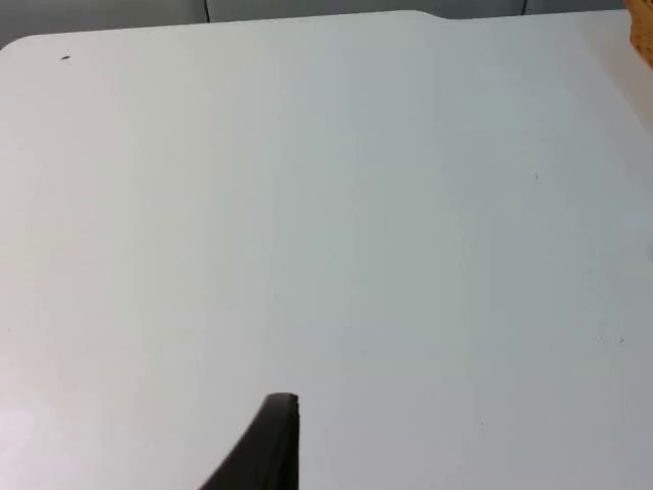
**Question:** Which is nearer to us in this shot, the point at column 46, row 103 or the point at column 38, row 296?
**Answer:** The point at column 38, row 296

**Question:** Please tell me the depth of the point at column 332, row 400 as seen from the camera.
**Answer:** About 17.1 inches

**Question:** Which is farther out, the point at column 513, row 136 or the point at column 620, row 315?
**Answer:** The point at column 513, row 136

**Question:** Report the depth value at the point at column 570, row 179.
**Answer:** About 22.4 inches

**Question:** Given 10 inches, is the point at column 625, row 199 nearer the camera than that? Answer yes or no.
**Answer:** No

